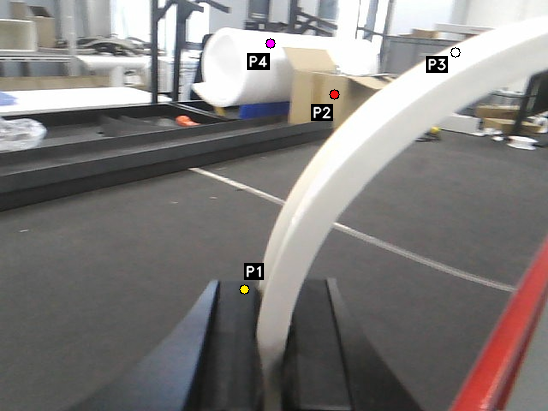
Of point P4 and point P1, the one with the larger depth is point P4.
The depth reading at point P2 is 64.7 inches.
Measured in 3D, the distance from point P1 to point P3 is 2.9 inches.
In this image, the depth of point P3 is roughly 3.3 inches.
